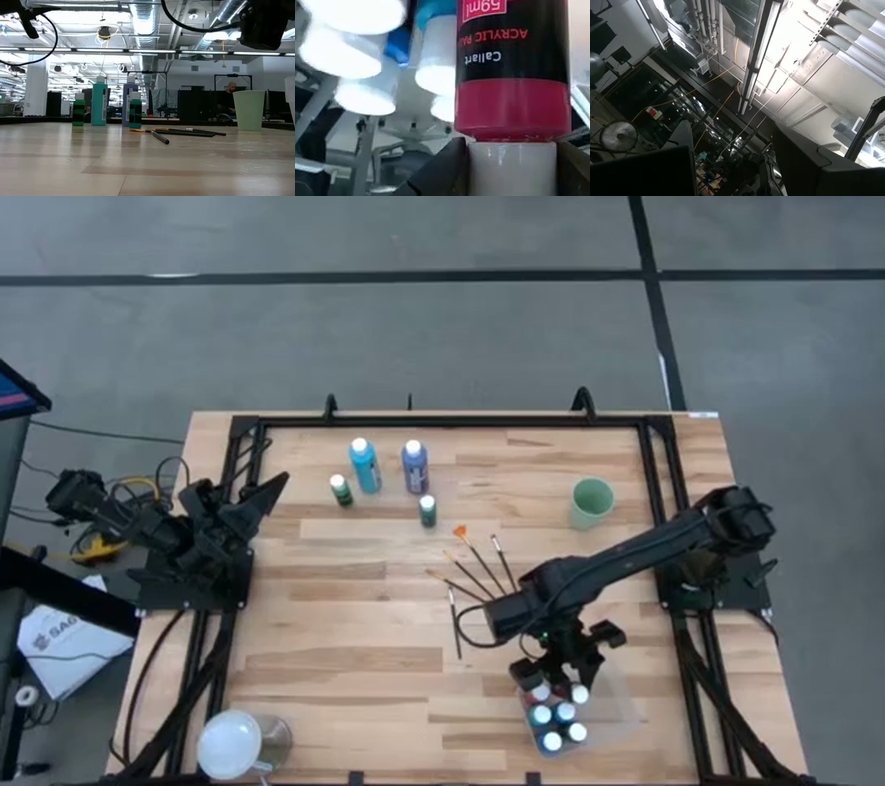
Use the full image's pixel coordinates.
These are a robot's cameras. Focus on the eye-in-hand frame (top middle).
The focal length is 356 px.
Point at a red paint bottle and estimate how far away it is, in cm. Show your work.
Position in the image: (510, 16)
Edges: (457, 61), (568, 61)
Apparent size = 568 - 457 = 111 px
True size ≈ 3.1 cm
Depth = focal length * true size / apparent size = 356 * 3.1 / 111 = 9.9 cm
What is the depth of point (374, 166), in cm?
285.9
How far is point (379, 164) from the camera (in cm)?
286.4
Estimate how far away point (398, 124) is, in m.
2.94
